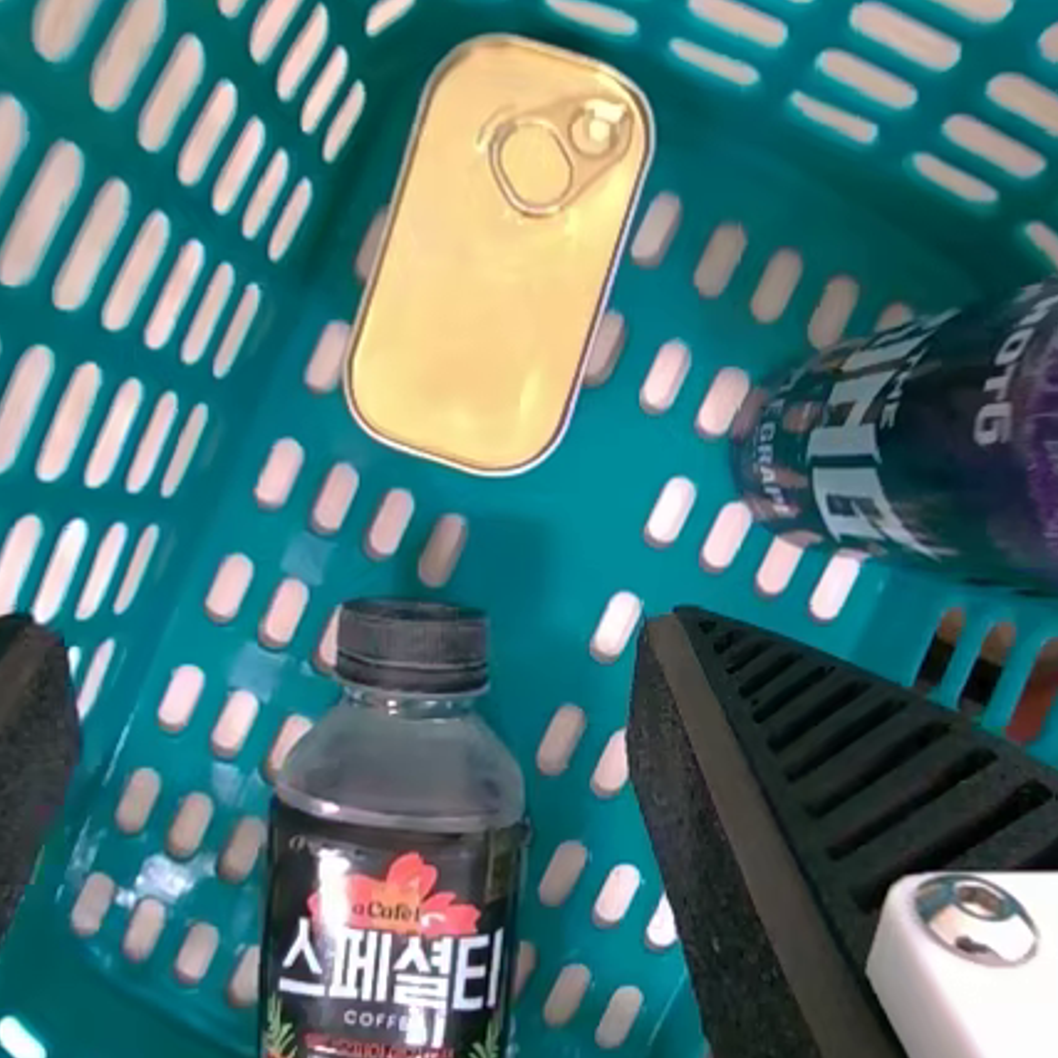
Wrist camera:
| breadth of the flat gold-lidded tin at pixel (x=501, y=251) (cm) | 5.5 |
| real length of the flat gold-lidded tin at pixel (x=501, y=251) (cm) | 10.2 |
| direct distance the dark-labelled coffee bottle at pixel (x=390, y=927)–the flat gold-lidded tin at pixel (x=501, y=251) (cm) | 16.1 |
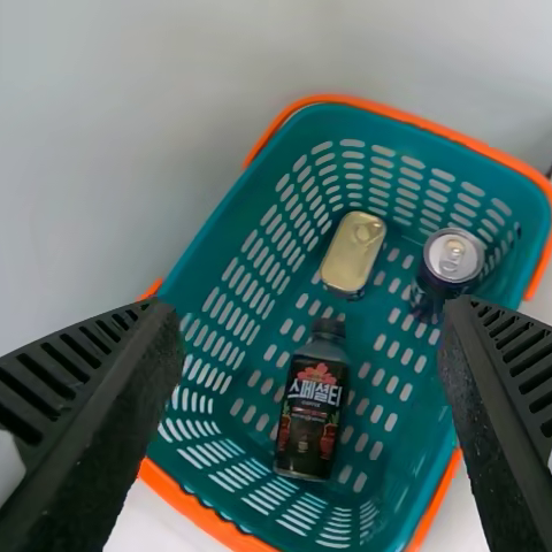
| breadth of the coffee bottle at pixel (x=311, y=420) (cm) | 5.8 |
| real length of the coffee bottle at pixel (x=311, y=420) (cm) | 16.1 |
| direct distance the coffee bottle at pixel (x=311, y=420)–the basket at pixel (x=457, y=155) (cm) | 29.6 |
